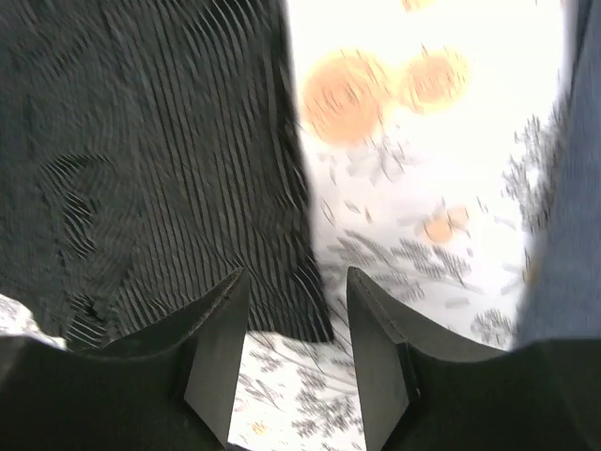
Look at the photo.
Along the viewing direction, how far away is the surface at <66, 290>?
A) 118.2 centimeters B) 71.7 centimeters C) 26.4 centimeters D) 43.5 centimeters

C)

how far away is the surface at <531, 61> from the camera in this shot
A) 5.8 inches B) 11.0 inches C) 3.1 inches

A)

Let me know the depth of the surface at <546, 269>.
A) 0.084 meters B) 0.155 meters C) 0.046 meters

B)

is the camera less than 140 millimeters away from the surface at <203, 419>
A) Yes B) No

A)

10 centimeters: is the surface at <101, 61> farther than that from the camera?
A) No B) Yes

B)

